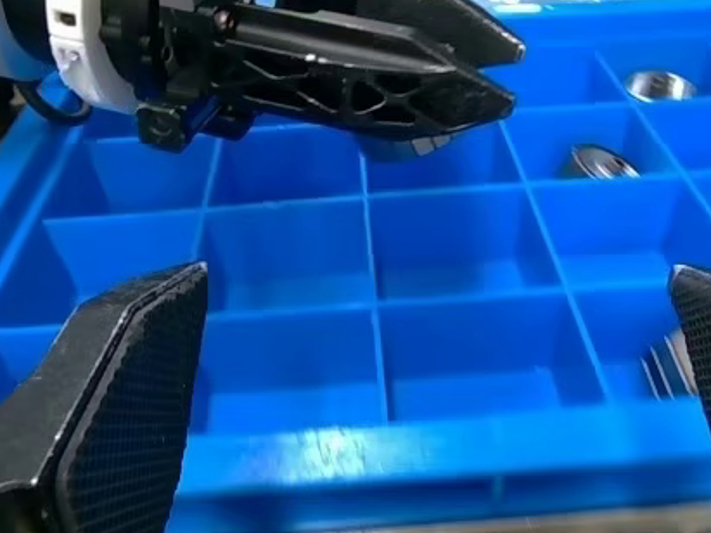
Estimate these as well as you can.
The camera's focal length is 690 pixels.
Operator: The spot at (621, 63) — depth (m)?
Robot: roughly 0.296 meters
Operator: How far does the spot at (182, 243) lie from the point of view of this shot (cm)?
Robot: roughly 23.6 centimeters
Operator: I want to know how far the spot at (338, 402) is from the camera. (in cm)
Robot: roughly 21.2 centimeters
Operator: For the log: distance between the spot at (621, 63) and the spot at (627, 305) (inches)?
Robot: roughly 5.9 inches
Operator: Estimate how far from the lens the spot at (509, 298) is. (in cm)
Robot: roughly 19.5 centimeters
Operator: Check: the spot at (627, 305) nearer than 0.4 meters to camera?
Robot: yes
